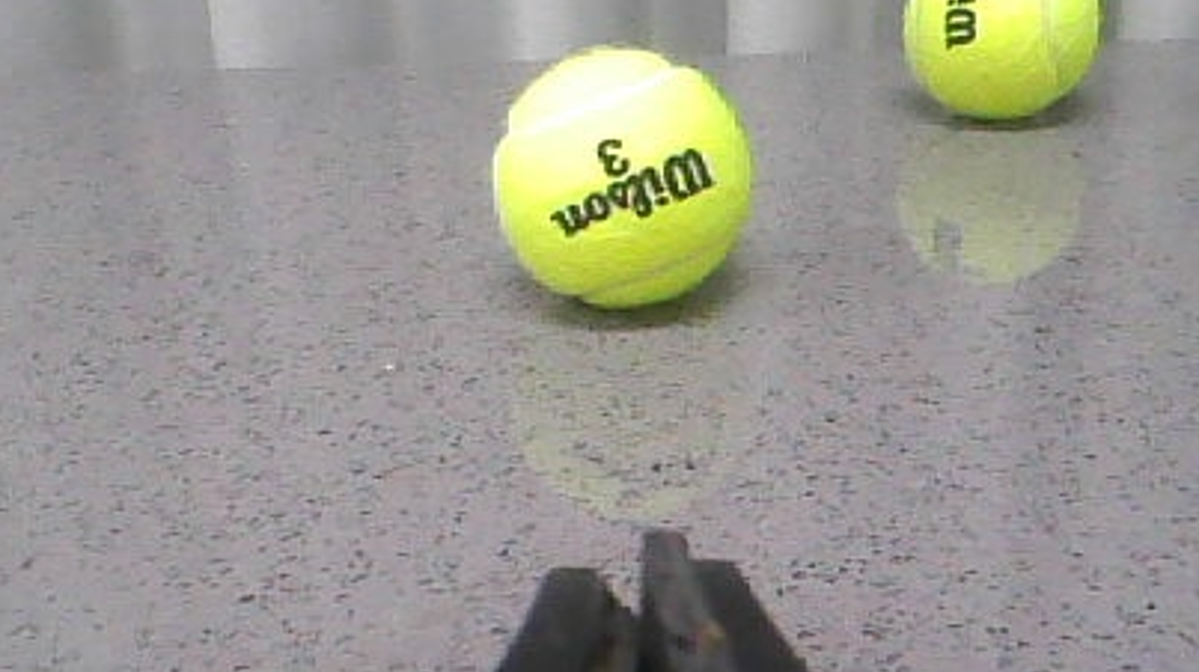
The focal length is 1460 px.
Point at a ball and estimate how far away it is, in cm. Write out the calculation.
Position in the image: (1004, 7)
Endpoints: (905, 23), (1099, 23)
Size in the image = 1099 - 905 = 194 px
Physical size: about 6.7 cm
Depth = focal length * physical size / size in the image = 1460 * 6.7 / 194 = 50.4 cm
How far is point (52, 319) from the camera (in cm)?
40.3
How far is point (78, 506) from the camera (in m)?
0.31
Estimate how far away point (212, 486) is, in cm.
31.5
